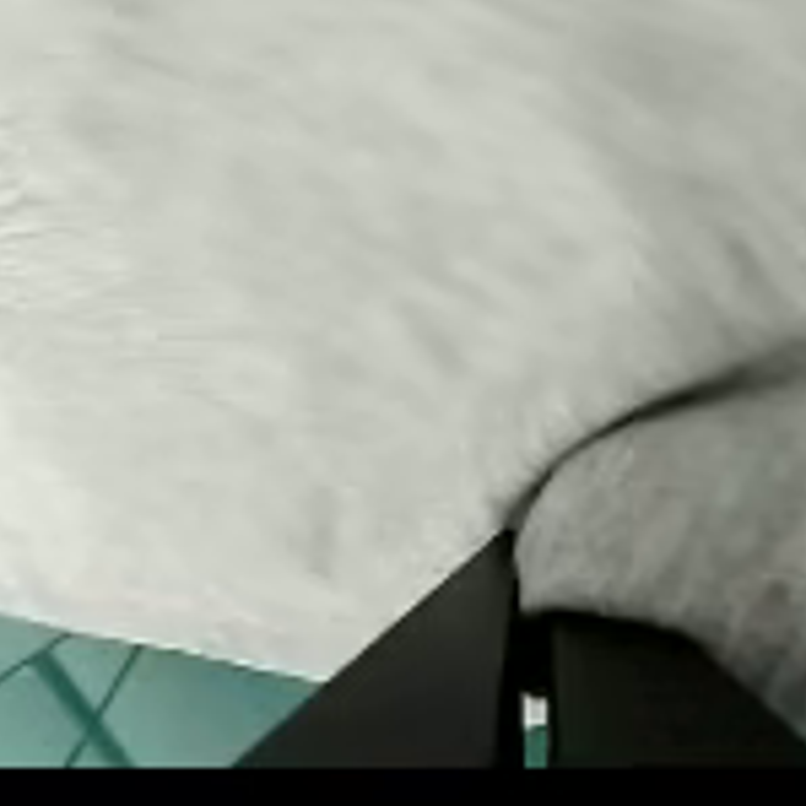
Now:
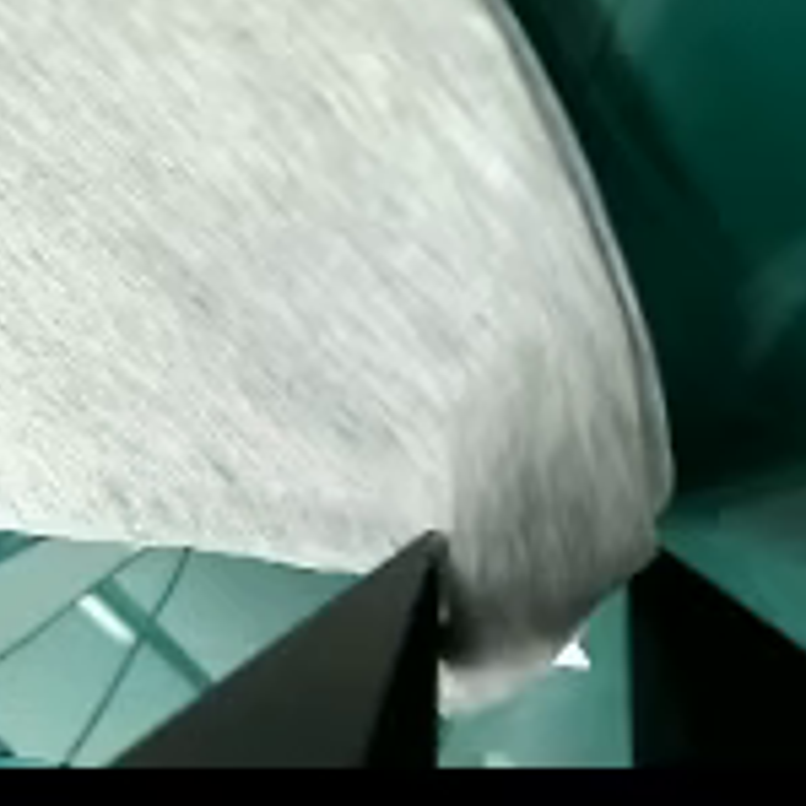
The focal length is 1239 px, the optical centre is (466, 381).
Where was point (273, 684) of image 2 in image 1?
on the gripper
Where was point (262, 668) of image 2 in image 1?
on the gripper
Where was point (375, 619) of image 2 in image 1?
on the gripper
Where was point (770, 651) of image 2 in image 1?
on the gripper
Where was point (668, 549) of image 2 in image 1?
on the gripper
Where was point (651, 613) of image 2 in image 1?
on the gripper
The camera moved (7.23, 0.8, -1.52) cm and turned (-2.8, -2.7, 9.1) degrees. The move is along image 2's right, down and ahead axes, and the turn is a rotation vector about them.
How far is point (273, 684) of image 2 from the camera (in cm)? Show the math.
Match in image 1: it moves with the camera, so can't triangulate
Estimated depth: about 11.9 cm
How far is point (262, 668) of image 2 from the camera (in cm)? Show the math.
Match in image 1: it moves with the camera, so can't triangulate
Estimated depth: about 12.3 cm
